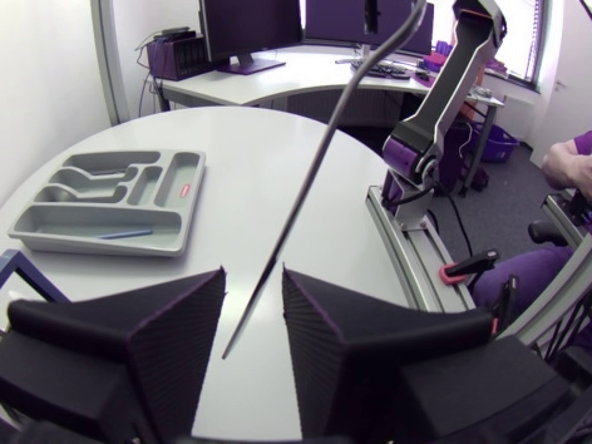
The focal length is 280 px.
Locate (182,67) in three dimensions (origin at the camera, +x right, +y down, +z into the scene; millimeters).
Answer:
(-513, -717, 1099)

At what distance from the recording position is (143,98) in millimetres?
1342

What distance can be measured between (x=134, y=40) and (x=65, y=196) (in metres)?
1.324

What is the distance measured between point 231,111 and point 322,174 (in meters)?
0.446

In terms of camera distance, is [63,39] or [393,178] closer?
[393,178]

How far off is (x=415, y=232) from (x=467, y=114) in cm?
172.9

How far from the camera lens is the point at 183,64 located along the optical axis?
1.097 m

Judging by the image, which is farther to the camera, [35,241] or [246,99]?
[246,99]

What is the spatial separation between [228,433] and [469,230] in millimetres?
1760

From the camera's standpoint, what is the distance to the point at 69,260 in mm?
364

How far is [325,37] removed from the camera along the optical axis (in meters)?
1.467

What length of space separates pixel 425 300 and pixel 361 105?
2266mm

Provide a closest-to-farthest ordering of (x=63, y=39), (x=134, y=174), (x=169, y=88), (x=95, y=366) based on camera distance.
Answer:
1. (x=95, y=366)
2. (x=134, y=174)
3. (x=63, y=39)
4. (x=169, y=88)

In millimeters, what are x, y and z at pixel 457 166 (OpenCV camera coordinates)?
(1087, -346, 1657)

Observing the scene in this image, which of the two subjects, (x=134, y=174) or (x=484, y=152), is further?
(x=484, y=152)

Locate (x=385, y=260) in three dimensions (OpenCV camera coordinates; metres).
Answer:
(0.140, 0.060, 0.426)

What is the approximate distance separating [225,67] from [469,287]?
1.412m

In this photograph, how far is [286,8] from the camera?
1201mm

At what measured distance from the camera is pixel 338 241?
0.451 meters

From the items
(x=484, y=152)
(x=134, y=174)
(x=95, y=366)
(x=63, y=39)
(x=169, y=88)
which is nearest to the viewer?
(x=95, y=366)

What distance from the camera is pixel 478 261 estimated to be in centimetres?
33.8

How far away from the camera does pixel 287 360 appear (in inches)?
11.95

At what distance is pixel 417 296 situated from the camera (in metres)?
0.344
